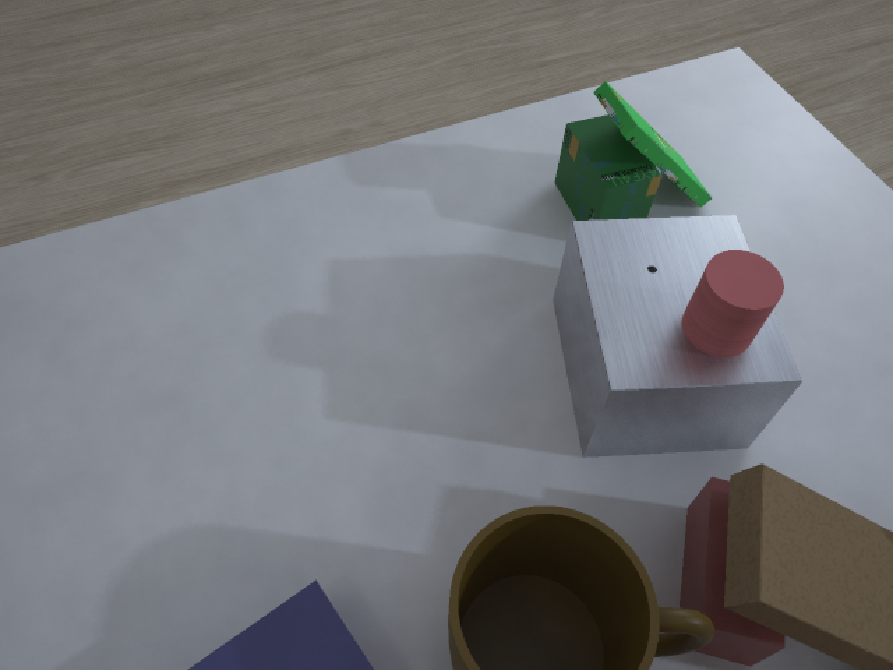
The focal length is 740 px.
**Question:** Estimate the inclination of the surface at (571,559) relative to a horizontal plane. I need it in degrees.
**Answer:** 88 deg.

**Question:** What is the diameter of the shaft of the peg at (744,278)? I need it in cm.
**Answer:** 3.7 cm.

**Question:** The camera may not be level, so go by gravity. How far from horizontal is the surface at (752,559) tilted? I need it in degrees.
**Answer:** 64 deg.

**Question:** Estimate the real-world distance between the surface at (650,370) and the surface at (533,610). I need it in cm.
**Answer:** 13.4 cm.

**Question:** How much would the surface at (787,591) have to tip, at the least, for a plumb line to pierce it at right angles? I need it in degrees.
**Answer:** 25 deg.

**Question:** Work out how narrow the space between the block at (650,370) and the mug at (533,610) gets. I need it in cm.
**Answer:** 6.9 cm.

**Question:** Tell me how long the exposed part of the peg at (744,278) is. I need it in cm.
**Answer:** 4.1 cm.

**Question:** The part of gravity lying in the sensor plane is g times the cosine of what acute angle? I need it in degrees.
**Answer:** 55 deg.

